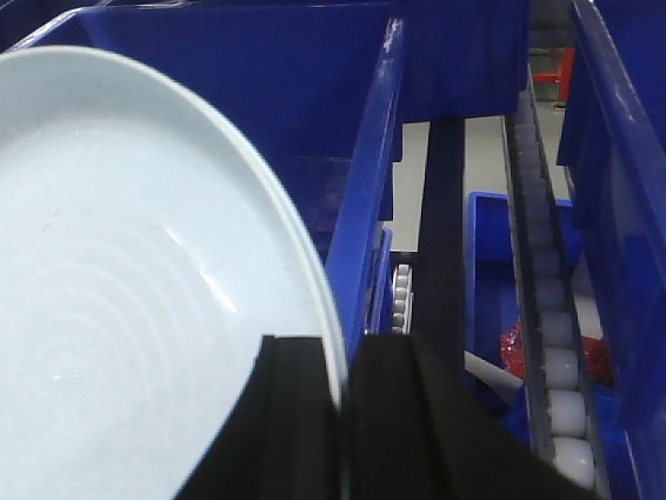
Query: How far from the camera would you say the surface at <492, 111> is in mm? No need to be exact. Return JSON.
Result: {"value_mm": 629}
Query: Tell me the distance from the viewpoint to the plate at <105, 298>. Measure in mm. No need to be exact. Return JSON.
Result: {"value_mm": 166}
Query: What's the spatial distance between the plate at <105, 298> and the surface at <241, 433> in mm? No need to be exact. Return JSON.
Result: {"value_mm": 96}
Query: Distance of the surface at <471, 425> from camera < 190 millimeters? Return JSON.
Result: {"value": true}
